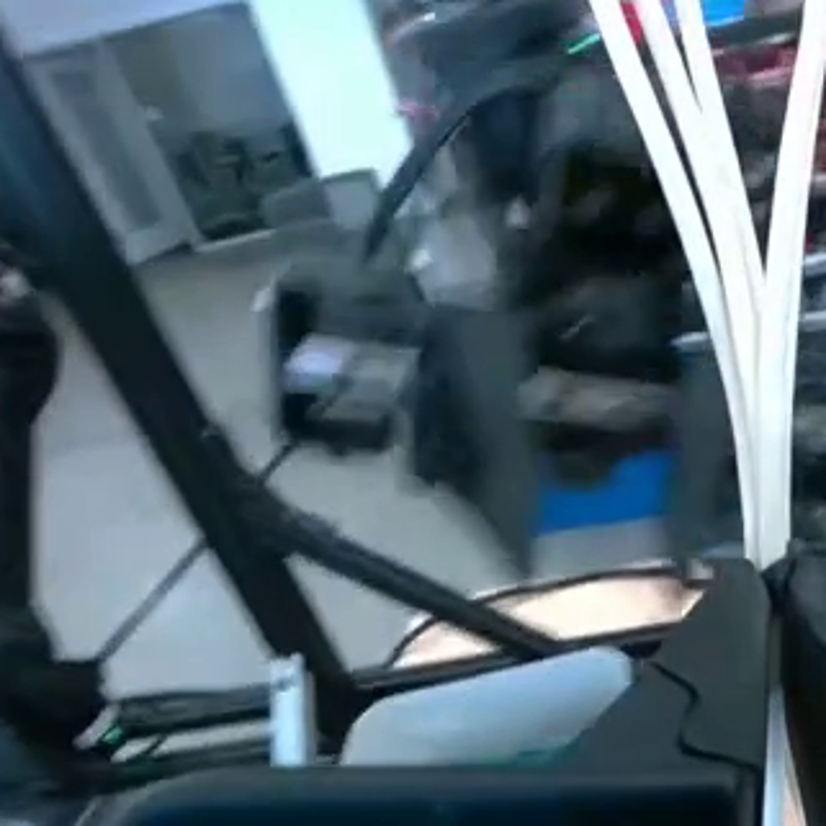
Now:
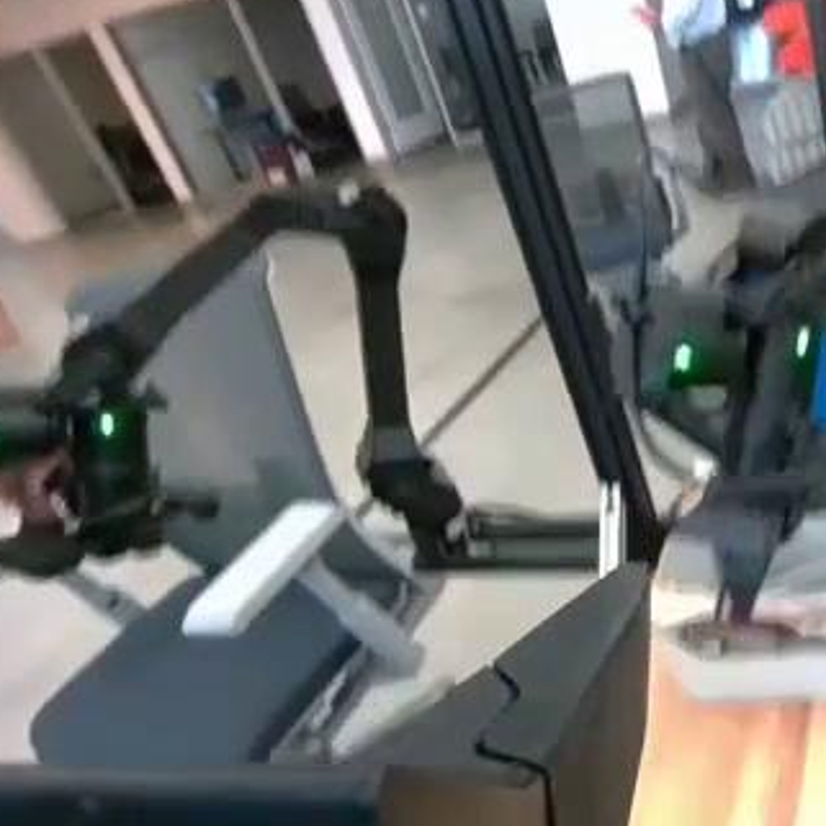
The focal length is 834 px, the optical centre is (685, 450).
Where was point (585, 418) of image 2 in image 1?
[243, 587]
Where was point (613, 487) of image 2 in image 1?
[290, 663]
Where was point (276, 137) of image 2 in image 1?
out of view
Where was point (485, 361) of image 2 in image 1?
hidden
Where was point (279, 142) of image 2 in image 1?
out of view
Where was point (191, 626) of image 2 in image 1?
out of view
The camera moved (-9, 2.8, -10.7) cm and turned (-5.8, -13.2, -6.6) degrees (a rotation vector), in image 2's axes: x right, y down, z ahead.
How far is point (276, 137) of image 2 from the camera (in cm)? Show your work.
Same point in image 1: out of view, so can't triangulate
Depth by eye ≈ 555.2 cm
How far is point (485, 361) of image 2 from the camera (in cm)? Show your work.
Same point in image 1: hidden, so can't triangulate
Depth by eye ≈ 372.2 cm
